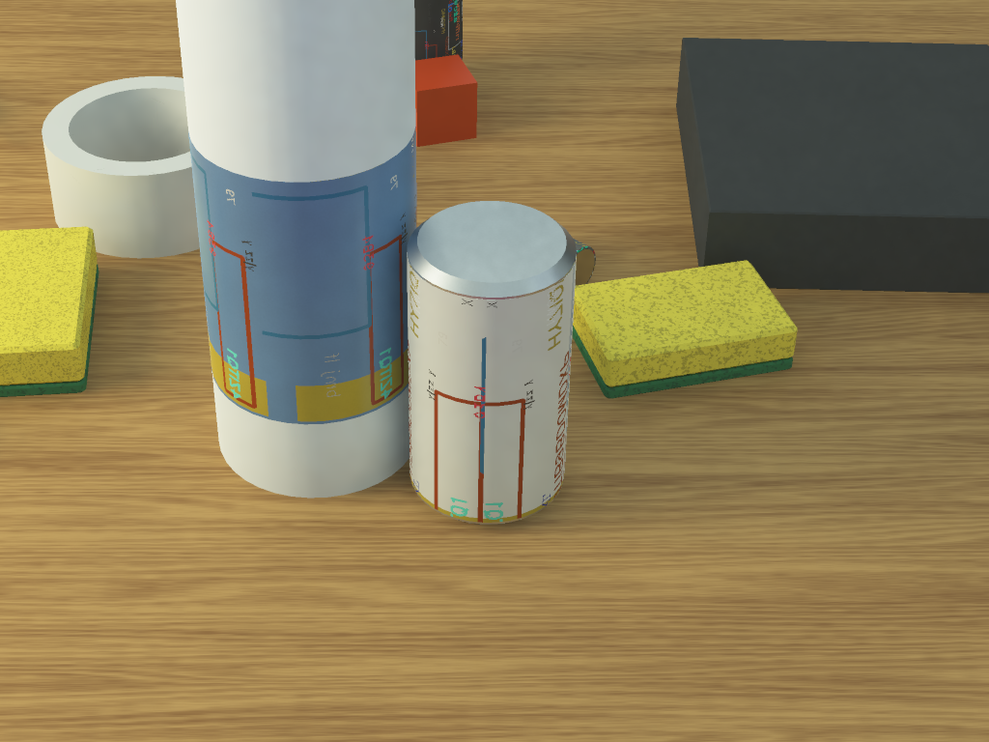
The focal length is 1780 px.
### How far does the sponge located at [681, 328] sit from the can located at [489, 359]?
My estimate is 15.7 cm.

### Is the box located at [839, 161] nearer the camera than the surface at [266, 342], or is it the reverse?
The surface at [266, 342], it seems.

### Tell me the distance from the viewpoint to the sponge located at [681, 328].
Maybe 81.1 cm.

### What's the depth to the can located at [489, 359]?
Approximately 68.2 cm.

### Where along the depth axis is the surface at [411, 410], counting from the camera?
It's roughly 72.5 cm from the lens.

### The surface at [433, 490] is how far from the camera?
It's roughly 73.3 cm from the lens.

